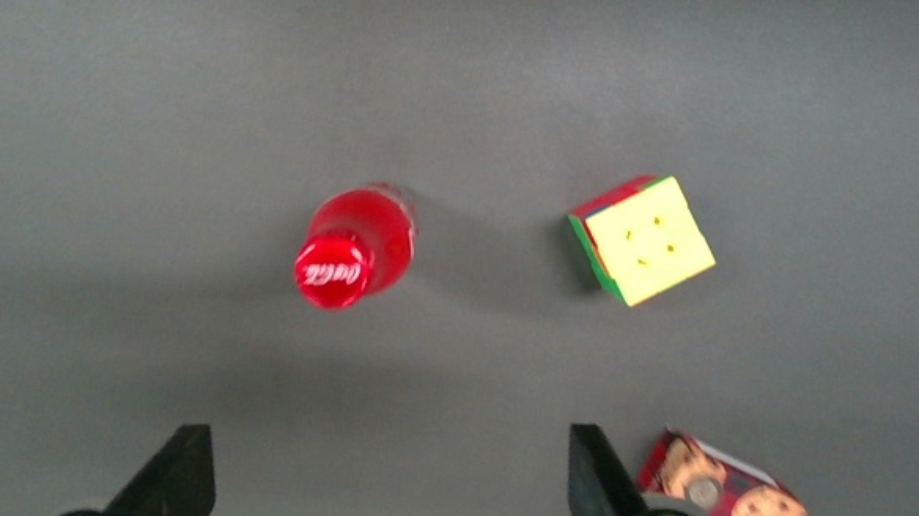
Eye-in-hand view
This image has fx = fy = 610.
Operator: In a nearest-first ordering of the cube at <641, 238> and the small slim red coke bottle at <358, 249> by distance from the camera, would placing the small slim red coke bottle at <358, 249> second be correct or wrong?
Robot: wrong
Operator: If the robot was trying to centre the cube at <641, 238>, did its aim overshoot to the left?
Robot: yes
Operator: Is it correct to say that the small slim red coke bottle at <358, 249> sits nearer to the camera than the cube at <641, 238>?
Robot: yes
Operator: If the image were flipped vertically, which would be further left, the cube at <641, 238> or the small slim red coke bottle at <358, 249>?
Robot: the small slim red coke bottle
